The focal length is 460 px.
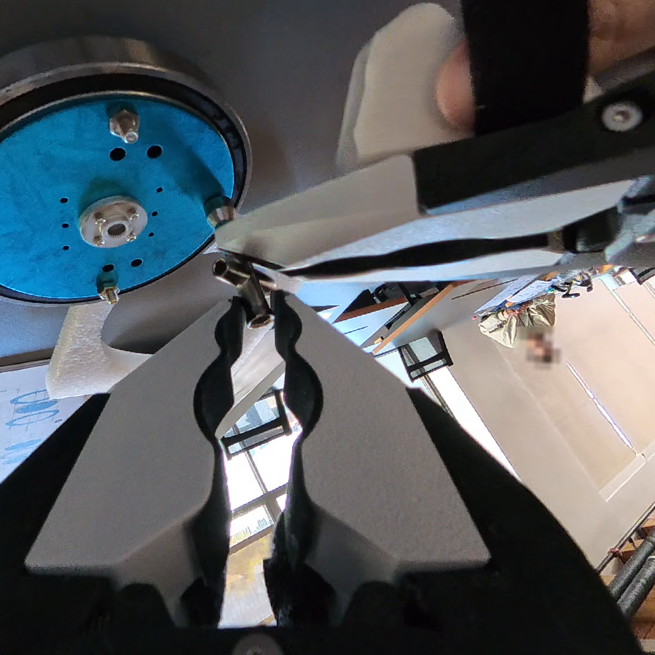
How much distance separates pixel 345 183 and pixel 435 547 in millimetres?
85

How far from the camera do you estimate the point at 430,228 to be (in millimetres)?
117

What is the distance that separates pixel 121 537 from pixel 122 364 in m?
0.204

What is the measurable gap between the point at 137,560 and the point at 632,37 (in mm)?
133

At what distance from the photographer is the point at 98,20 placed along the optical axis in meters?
0.110

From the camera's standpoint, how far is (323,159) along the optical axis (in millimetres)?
209

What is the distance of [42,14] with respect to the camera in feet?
0.332

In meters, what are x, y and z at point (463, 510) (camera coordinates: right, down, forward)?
(0.020, 0.028, 0.074)

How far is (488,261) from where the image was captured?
151 mm

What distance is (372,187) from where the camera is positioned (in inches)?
4.52

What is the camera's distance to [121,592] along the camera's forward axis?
5.6 cm

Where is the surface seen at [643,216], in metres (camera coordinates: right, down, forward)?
(0.074, -0.026, 0.123)

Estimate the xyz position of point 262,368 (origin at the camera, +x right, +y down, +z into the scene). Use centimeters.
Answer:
(-6.5, 3.9, 43.6)

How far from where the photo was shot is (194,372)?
97 mm

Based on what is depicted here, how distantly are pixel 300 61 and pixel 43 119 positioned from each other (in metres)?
0.090

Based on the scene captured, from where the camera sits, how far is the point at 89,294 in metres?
0.161

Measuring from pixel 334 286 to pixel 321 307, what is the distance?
0.041 metres
